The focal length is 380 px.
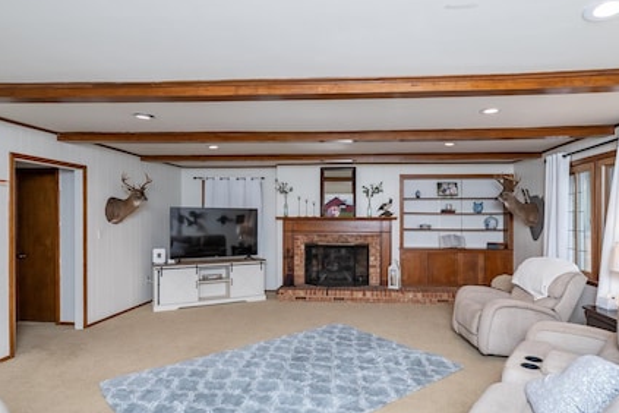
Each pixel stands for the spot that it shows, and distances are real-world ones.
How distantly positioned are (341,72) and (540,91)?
1342 mm

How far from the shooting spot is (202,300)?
5.89 meters

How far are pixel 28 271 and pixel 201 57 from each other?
171 inches

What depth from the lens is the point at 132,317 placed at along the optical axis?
523 centimetres

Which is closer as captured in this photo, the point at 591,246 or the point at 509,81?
the point at 509,81

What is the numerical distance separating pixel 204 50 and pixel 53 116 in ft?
7.94

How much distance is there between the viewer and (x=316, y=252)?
262 inches

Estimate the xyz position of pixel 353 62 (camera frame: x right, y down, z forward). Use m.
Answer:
(0.27, -0.84, 2.31)

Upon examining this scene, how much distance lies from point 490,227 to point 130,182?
233 inches

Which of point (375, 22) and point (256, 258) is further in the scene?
point (256, 258)

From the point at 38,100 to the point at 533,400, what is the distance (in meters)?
3.67

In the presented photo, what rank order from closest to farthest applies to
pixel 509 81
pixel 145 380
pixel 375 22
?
1. pixel 375 22
2. pixel 509 81
3. pixel 145 380

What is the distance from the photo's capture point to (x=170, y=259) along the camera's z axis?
19.6 feet

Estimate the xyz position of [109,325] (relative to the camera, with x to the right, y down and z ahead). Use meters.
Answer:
(-2.53, 1.53, 4.82)

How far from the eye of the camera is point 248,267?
6.23 metres

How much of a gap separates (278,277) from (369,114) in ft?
13.7

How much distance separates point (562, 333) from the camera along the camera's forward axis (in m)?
2.56

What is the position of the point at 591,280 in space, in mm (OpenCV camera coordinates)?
(3241, 855, 4129)

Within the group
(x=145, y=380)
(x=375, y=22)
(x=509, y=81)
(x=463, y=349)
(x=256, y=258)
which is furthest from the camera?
(x=256, y=258)

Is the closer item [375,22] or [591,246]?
[375,22]

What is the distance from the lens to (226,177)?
23.5 feet

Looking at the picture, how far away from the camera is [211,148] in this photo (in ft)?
18.2

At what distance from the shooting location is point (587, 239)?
14.5 feet
